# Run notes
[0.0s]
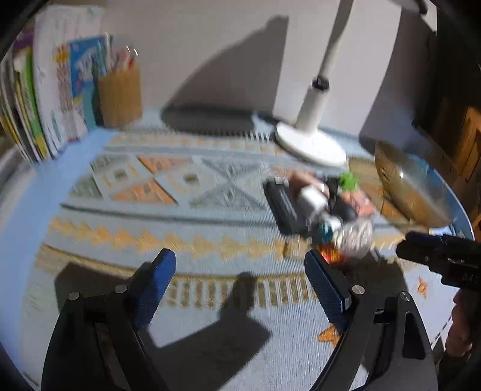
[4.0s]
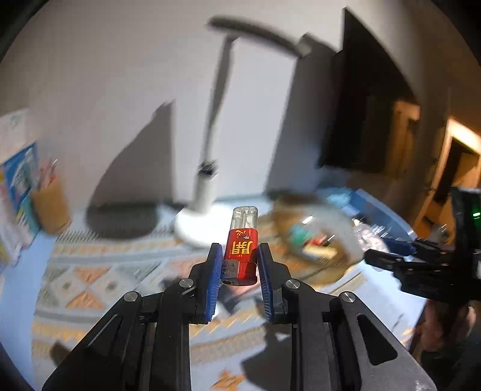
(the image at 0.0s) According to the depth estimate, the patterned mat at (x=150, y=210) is 18.2 cm from the camera.
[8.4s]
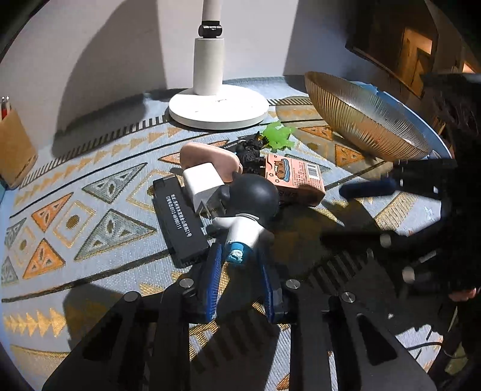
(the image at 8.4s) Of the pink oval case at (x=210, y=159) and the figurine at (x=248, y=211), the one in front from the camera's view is the figurine.
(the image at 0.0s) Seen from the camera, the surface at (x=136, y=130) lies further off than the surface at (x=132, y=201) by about 11.1 cm.
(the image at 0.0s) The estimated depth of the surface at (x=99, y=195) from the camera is 17.9 cm.
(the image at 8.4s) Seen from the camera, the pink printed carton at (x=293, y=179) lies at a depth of 15.6 cm.
